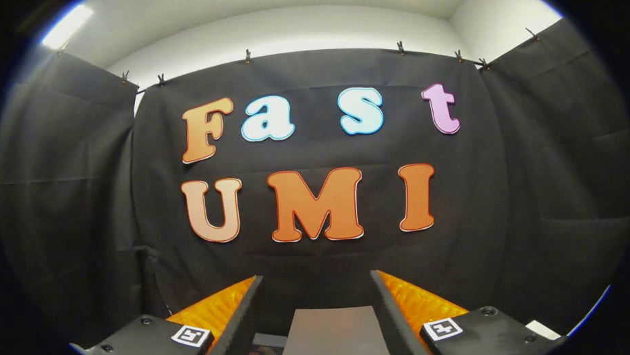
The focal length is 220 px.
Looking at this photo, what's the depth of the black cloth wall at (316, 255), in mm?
Estimated at 890 mm.
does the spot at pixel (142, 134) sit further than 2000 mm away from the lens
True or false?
False.
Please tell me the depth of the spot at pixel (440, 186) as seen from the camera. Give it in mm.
908 mm.
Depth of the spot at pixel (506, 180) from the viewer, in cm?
Estimated at 89.0 cm.
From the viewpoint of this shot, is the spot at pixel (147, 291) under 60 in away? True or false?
True.
